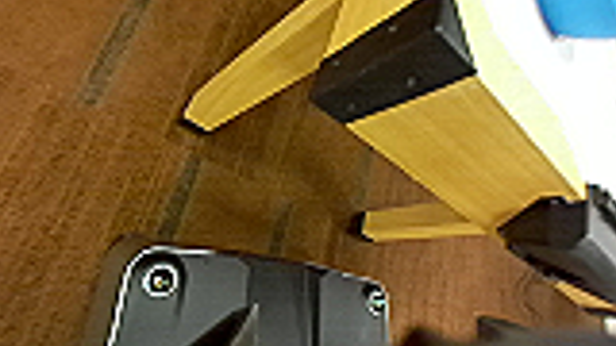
In this picture, how far from the camera is the spot at (229, 155) (cm)?
Answer: 102.9 cm
Compare the depth of the spot at (463, 263) and the blue bowl at (587, 13); which is closer to the camera?
Answer: the blue bowl at (587, 13)
Relative to the camera, is the spot at (236, 28) nearer than the spot at (155, 201)?
Answer: no
How far does the spot at (32, 186) lie from the point of view of this shot (cm)?
Answer: 74.9 cm
camera to the spot at (483, 151) distance pls
Report lengths in cm.
Answer: 35.7 cm
How far do you reckon the spot at (483, 151) is from the blue bowl at (587, 13) (cm)?
Answer: 21.2 cm
What's the depth to the spot at (140, 32) (cm)?
Answer: 93.7 cm
